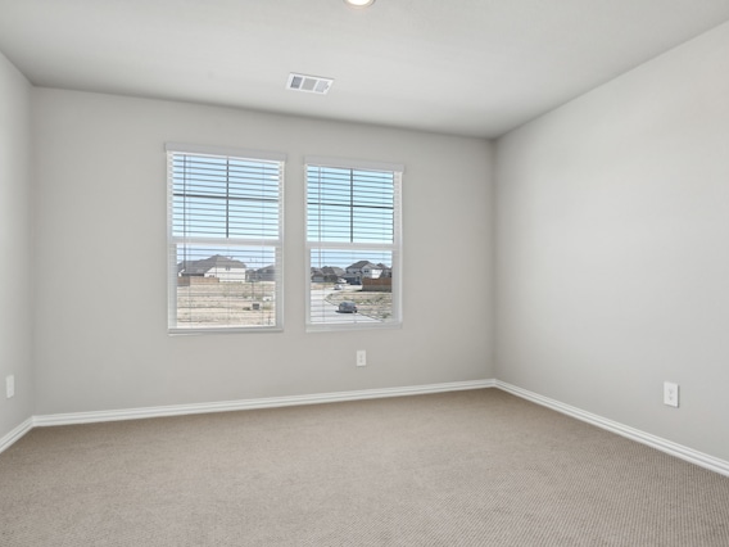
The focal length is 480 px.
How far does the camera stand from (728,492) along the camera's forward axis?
2.30 metres

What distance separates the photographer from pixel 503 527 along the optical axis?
79.3 inches

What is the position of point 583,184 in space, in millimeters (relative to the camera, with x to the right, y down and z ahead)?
(1661, -676, 3558)

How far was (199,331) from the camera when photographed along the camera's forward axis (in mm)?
3822

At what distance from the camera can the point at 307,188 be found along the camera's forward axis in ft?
13.5

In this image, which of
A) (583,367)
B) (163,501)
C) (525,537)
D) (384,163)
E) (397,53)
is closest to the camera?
(525,537)

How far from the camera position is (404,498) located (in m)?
2.29

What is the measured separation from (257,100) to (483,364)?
311cm

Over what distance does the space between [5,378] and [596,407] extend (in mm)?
3943

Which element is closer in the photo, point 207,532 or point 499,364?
point 207,532

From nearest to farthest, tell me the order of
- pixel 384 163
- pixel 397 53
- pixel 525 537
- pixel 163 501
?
pixel 525 537 → pixel 163 501 → pixel 397 53 → pixel 384 163

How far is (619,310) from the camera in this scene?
10.6 feet

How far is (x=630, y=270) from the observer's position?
3.13m

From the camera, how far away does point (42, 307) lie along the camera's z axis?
11.5 feet

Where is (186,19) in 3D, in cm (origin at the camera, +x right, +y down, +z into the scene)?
(-95, -135, 259)

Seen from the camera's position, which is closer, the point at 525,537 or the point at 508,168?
the point at 525,537

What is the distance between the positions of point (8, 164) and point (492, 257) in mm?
3883

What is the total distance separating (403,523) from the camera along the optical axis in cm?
207

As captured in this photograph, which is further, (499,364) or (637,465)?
(499,364)

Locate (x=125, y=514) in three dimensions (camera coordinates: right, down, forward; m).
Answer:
(-1.07, 1.08, 2.19)

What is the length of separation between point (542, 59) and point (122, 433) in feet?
12.1

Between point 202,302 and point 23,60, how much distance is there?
1.94 metres

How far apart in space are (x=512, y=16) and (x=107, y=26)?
2.19 m
